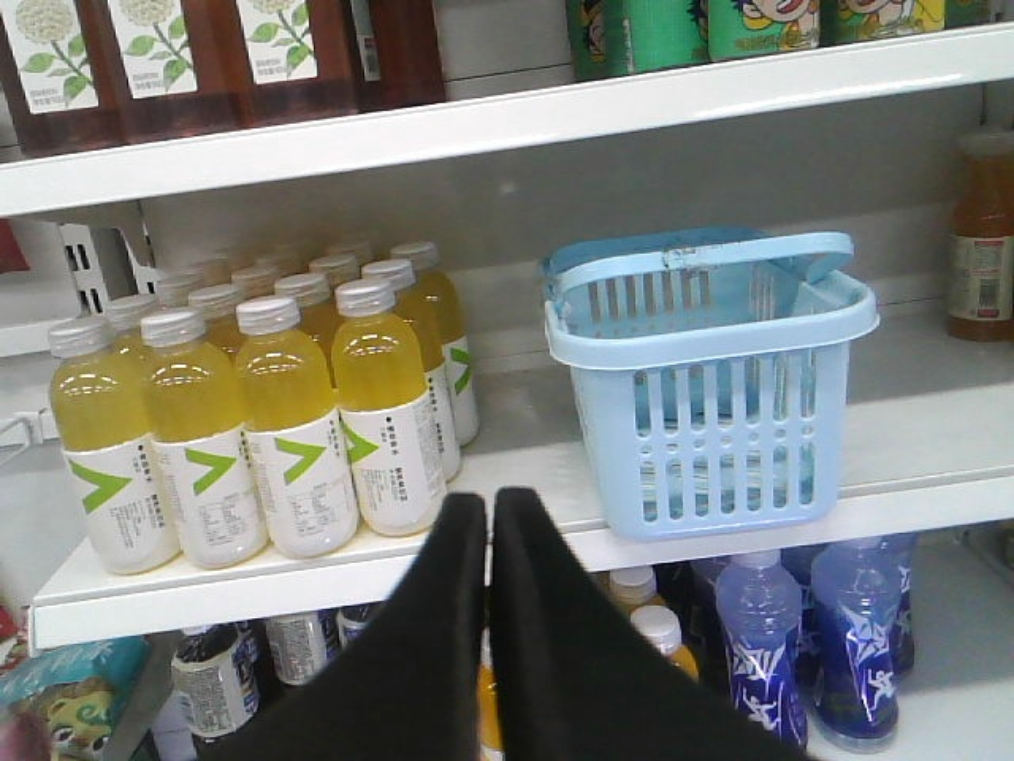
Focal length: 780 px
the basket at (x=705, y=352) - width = 6.5 in
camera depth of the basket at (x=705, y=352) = 17.7 in
